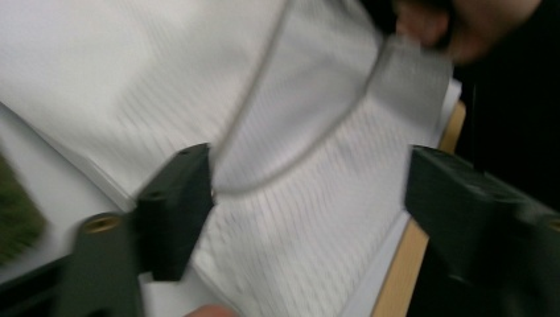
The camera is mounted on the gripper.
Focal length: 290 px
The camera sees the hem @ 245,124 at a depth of 19.4 cm.
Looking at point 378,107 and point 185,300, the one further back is point 378,107.
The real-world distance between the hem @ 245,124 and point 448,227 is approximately 14.1 cm.
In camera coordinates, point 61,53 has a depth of 20.0 cm.
